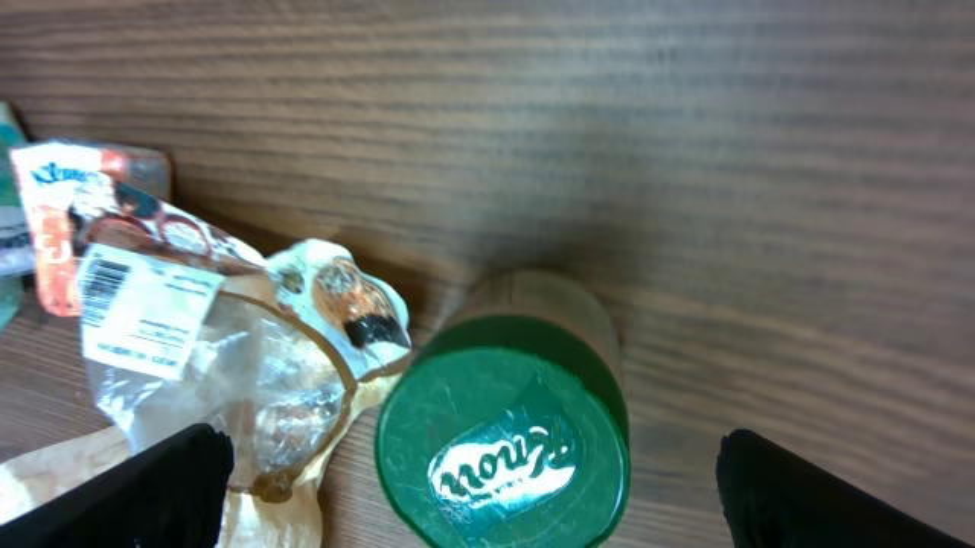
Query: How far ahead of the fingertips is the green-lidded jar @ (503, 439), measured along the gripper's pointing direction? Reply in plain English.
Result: Depth-wise, along the approach, the green-lidded jar @ (503, 439) lies in front of the fingers by 2 cm.
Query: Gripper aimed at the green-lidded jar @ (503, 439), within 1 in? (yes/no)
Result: yes
